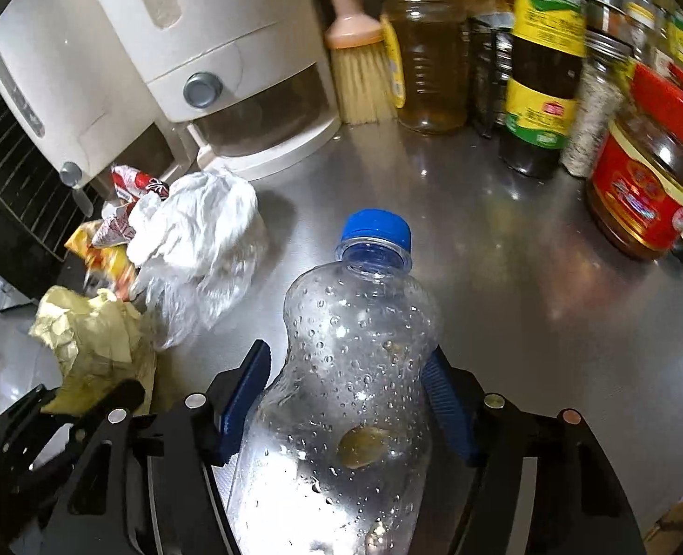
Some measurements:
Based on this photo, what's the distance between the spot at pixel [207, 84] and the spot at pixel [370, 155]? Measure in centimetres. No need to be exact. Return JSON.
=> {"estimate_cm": 13}
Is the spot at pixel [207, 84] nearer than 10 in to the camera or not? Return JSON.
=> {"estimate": true}
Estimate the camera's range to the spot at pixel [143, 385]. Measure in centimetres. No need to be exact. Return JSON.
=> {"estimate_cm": 13}
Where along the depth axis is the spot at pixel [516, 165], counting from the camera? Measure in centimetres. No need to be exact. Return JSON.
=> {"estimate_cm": 17}
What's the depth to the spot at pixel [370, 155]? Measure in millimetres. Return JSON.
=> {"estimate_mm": 211}
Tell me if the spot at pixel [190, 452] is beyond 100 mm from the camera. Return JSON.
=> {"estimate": false}
